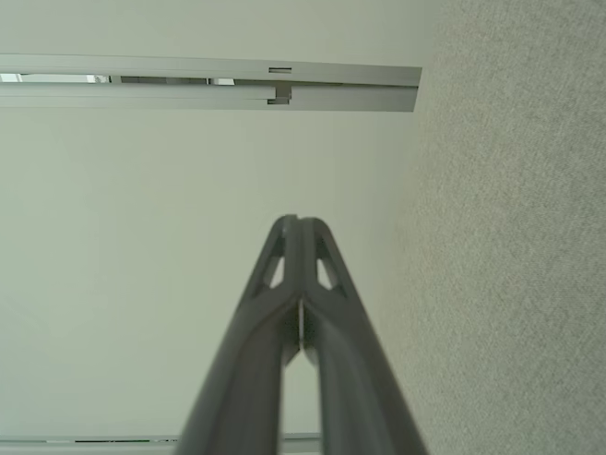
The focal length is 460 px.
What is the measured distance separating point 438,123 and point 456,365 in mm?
170

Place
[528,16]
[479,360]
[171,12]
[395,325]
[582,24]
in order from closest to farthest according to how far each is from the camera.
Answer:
[582,24], [528,16], [479,360], [395,325], [171,12]

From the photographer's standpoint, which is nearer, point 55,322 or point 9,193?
point 9,193

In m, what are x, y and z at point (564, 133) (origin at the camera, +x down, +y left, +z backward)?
(-0.040, -0.111, -0.193)

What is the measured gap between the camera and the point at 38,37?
0.620 meters

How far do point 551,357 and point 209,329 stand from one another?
0.805 meters

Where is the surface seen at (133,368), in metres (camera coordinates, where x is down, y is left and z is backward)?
(0.306, 0.368, -0.997)

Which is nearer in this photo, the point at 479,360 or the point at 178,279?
the point at 479,360

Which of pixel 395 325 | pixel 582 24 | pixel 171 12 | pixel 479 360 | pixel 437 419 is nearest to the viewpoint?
pixel 582 24

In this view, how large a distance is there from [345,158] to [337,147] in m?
0.026

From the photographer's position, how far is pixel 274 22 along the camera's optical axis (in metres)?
0.634

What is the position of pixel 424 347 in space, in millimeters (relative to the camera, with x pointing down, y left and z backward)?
(96, -98, -379)

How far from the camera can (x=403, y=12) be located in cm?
63.6

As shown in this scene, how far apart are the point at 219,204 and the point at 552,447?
64.5 centimetres

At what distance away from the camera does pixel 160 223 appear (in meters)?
0.799

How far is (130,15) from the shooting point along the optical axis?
2.008 ft

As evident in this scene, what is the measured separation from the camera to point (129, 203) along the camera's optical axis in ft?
2.537

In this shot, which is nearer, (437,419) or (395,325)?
(437,419)

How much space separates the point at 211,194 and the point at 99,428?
72.9cm

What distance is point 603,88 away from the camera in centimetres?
17.1

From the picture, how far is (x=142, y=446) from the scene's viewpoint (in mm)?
1143

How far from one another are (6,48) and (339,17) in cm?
49.0

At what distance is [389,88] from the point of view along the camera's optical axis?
0.690 m
